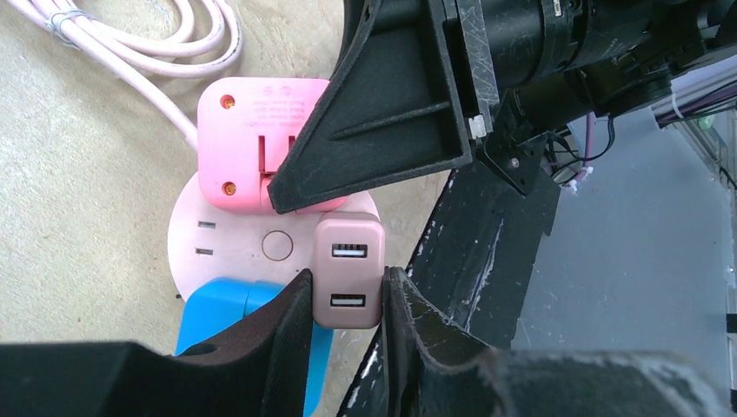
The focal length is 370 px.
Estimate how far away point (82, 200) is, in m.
0.180
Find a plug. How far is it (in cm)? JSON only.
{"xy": [348, 249], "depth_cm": 13.1}
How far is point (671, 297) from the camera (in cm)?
47.1
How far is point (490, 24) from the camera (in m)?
0.156
